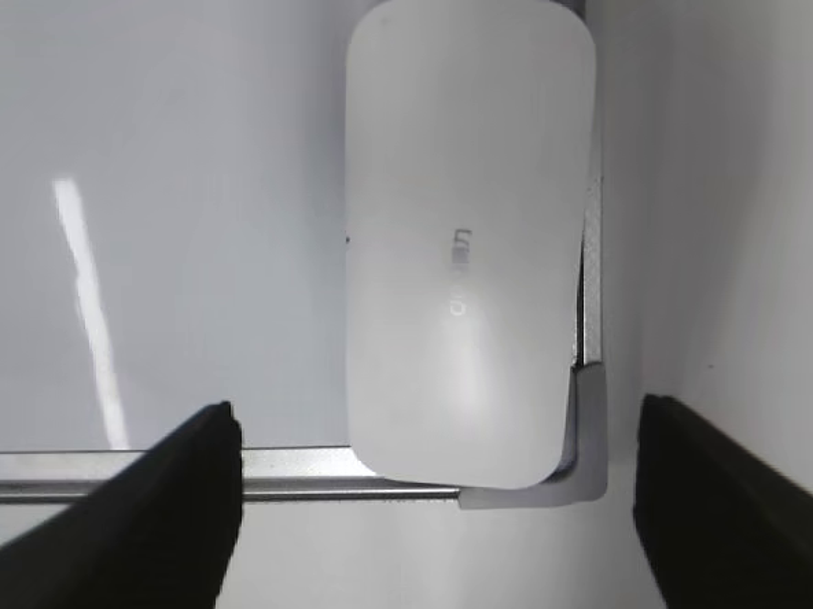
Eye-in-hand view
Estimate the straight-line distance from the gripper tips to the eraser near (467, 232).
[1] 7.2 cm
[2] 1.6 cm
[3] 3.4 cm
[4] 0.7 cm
[1]
